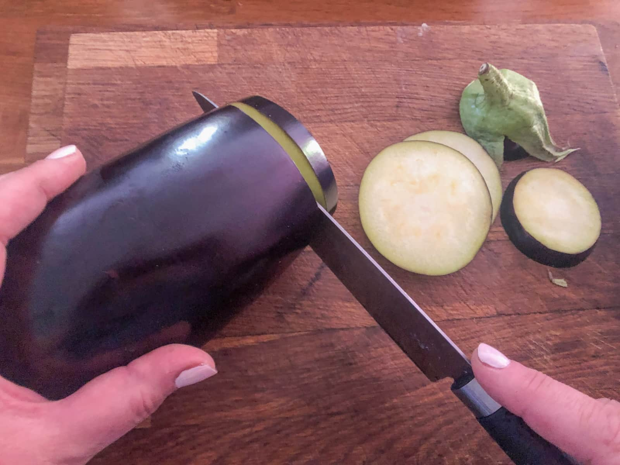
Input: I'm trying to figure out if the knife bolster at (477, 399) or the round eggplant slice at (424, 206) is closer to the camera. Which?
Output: the knife bolster
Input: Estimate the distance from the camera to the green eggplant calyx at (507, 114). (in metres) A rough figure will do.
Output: 0.37 m
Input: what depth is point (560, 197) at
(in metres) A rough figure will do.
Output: 0.37 m
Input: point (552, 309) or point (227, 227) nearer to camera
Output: point (227, 227)
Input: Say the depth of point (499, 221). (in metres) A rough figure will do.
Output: 0.37 m
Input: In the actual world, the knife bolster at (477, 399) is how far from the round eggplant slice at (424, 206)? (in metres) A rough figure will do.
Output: 0.11 m
